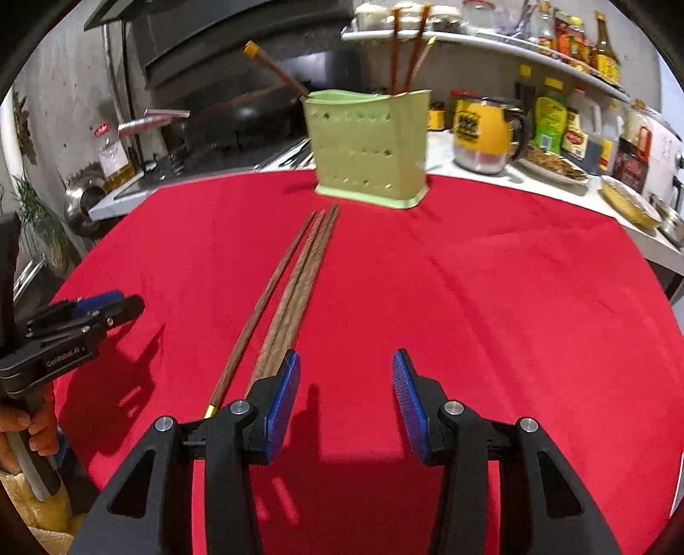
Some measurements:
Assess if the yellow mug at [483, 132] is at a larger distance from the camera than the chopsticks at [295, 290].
Yes.
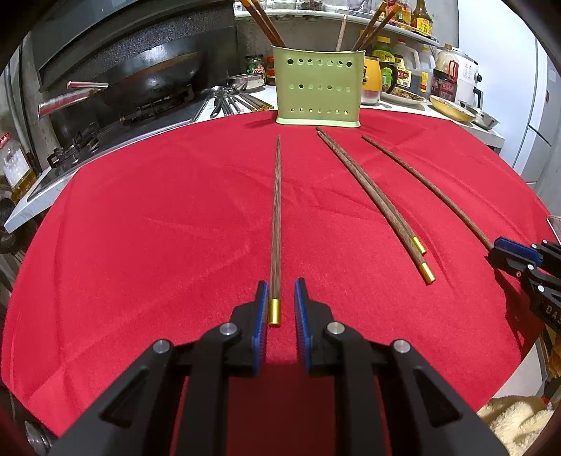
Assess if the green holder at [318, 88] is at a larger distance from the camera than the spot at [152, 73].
No.
